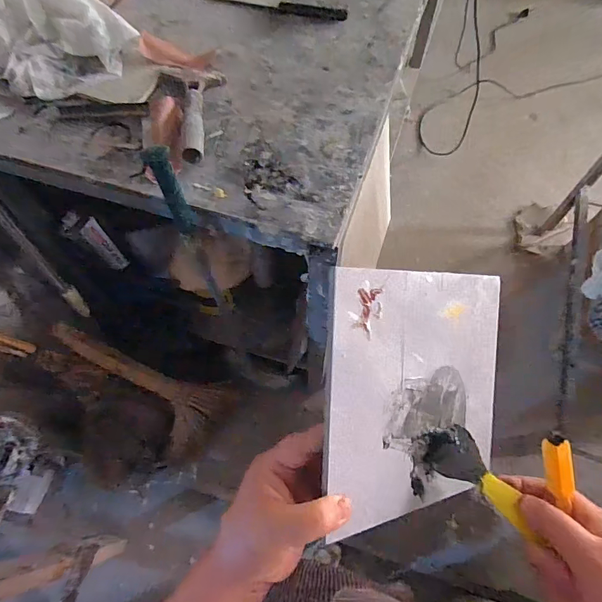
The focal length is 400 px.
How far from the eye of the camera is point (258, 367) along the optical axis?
1.085 metres

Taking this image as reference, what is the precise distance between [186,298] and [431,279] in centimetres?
75.9

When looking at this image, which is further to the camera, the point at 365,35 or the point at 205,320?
the point at 205,320

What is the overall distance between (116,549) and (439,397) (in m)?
1.104

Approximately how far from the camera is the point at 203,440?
43.99 inches

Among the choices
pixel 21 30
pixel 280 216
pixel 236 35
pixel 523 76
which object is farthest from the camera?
pixel 523 76

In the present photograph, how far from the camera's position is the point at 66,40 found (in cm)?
57.6

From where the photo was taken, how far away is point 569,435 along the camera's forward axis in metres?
0.940

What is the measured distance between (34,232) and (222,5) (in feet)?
1.695

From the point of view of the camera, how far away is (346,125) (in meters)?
0.567

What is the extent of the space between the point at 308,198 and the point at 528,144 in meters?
1.365

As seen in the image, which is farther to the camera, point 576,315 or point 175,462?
point 175,462

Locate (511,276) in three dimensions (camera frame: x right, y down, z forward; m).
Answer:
(0.648, -0.075, 1.239)

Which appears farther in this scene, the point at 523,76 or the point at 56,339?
the point at 523,76

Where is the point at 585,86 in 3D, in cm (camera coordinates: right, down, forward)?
(108.0, -81.5, 153.2)

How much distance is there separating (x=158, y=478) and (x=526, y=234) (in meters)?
1.395

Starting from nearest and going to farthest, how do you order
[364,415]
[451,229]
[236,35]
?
[364,415], [236,35], [451,229]

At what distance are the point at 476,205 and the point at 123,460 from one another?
1374 millimetres

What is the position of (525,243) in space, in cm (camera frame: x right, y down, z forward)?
(75.6, -19.4, 136.1)

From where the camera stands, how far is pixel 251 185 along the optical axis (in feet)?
1.726

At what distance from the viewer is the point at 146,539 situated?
3.749 ft

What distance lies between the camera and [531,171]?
145.1cm

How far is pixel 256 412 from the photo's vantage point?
1124 millimetres
